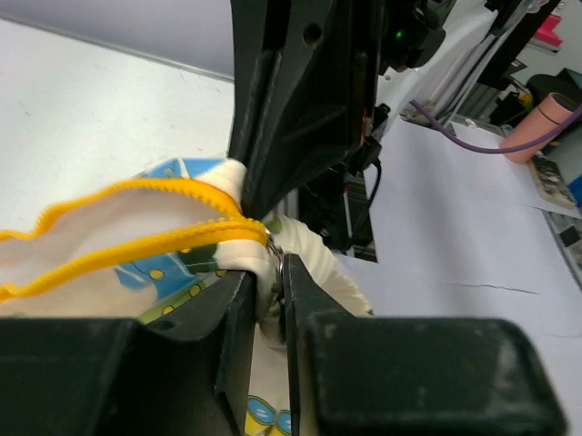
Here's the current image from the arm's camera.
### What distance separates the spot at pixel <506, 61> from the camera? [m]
0.834 meters

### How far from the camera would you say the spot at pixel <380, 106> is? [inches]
15.5 inches

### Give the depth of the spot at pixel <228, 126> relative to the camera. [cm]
54.2 centimeters

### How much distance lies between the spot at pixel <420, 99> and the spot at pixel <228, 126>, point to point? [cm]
41.6 centimeters

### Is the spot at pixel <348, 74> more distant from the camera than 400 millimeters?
nope

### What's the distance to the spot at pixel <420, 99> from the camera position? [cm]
72.1 centimeters

